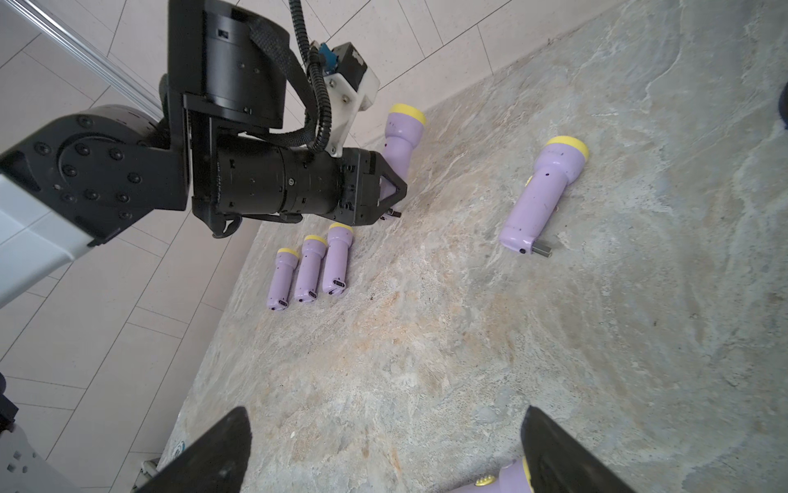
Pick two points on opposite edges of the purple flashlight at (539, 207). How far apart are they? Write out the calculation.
Real size ~ 12.5 cm
Edge pixels: (522, 252), (566, 136)
Apparent size = sqrt((566 - 522)**2 + (252 - 136)**2) = 124 px
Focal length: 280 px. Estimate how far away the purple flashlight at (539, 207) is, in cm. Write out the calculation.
Depth = focal length * real size / apparent size = 280 * 12.5 / 124 = 28.2 cm
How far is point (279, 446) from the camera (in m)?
0.401
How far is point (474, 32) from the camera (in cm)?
46.6
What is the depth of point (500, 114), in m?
0.429
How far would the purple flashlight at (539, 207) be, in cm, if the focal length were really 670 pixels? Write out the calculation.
Depth = focal length * real size / apparent size = 670 * 12.5 / 124 = 67.5 cm
